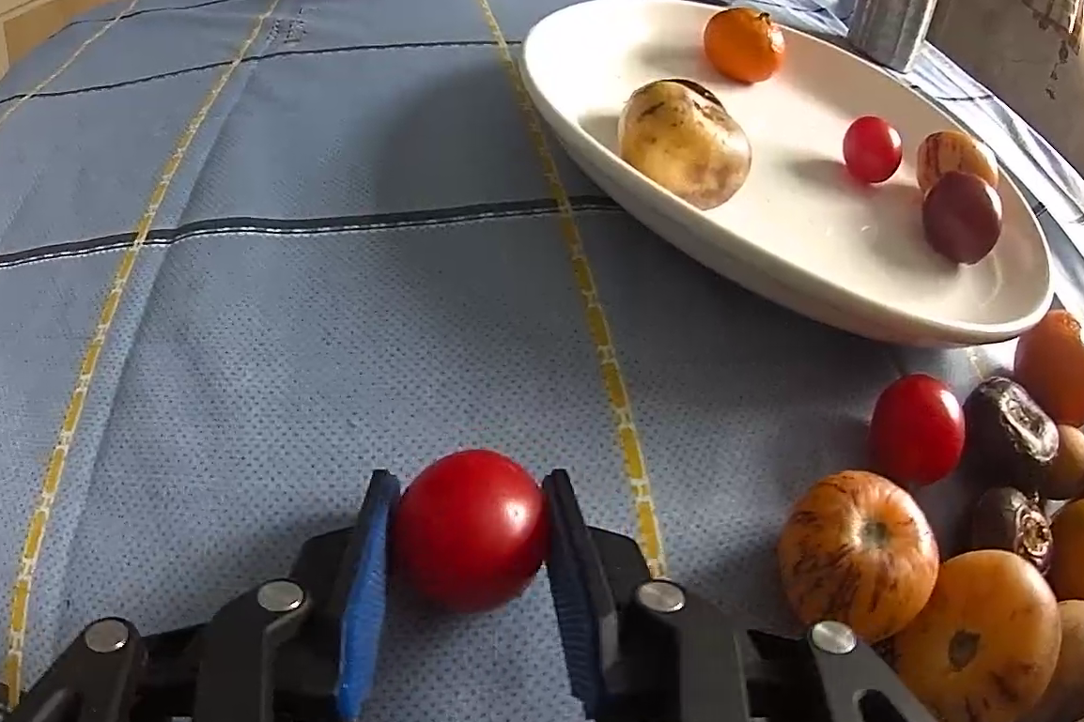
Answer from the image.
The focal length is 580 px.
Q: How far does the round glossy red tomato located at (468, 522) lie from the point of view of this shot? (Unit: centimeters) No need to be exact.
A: Around 10 centimeters
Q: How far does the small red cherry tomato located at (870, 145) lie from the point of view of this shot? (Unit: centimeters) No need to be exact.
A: Around 20 centimeters
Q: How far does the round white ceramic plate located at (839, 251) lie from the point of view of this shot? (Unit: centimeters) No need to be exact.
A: Around 18 centimeters
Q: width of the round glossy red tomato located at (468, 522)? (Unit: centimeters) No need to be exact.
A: Around 3 centimeters
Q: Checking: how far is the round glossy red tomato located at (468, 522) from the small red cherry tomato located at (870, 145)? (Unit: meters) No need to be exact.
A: Around 0.23 meters
